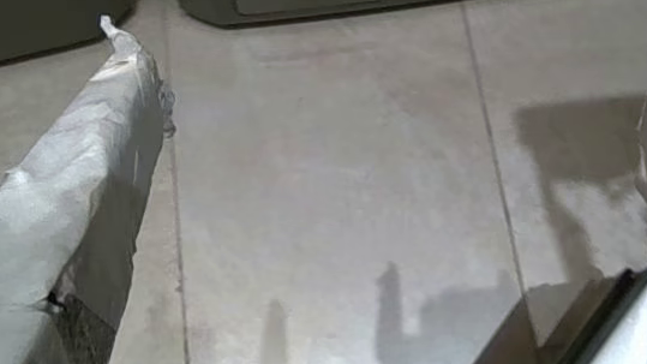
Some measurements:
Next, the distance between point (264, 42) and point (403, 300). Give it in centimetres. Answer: 33.6 cm.
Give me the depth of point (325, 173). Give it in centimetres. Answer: 85.9 cm.
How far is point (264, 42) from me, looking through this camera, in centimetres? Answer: 90.6 cm.
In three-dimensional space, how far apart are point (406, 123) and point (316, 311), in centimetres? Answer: 23.0 cm.
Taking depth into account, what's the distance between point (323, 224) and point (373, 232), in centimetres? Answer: 5.5 cm.
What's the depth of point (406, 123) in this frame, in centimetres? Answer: 87.1 cm.
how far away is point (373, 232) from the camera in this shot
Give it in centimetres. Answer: 83.5 cm.
